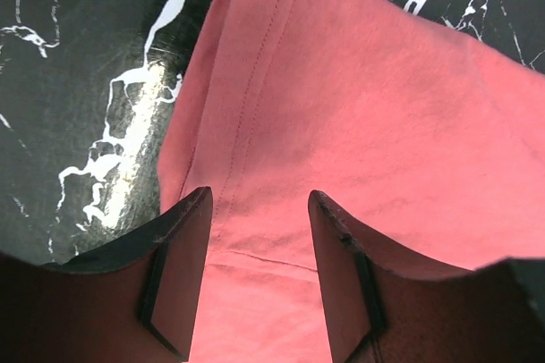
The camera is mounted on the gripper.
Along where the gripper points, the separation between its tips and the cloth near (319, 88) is 2.7 cm.
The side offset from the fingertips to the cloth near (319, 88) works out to 2.4 cm to the right.
